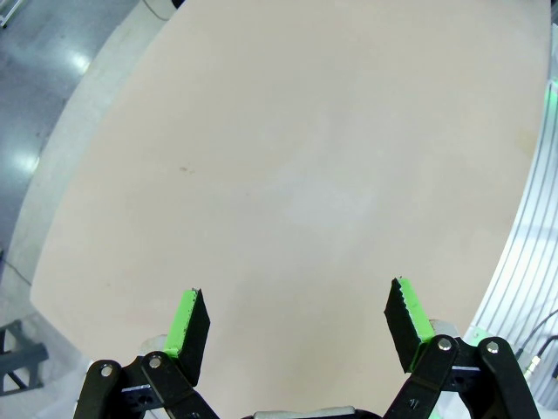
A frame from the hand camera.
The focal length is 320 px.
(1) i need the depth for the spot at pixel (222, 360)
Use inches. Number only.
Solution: 14.6
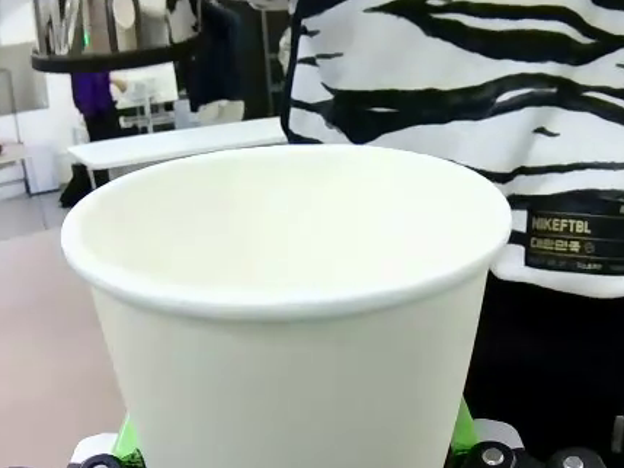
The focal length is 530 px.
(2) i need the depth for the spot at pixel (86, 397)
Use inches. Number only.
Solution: 12.9
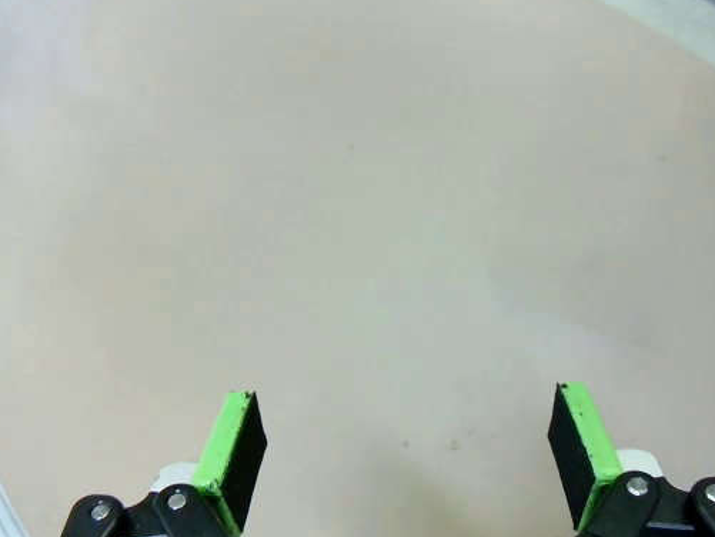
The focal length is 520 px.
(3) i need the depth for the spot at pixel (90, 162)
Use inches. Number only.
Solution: 16.0
